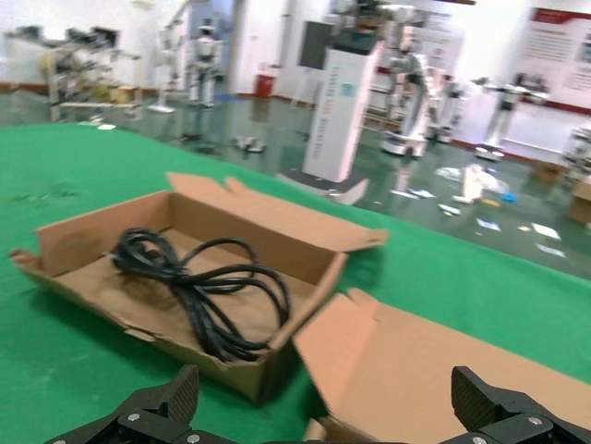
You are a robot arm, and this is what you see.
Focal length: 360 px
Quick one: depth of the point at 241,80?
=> 614.9 centimetres
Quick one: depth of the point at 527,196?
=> 452.8 centimetres
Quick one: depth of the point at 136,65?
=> 462.9 centimetres
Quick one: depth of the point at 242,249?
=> 45.9 centimetres
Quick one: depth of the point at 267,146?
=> 441.9 centimetres
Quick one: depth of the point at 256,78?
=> 631.1 centimetres
